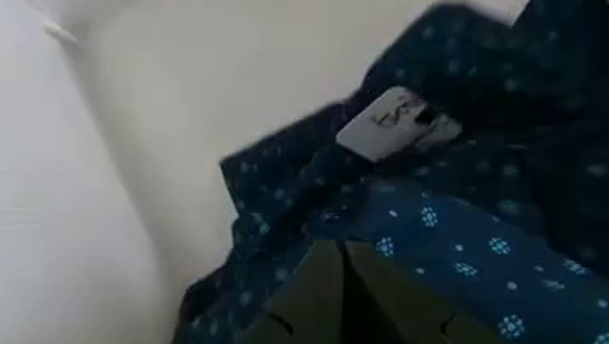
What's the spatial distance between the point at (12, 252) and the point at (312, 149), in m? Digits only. 0.145
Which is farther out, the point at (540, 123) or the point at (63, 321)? point at (540, 123)
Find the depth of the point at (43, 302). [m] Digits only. 0.195
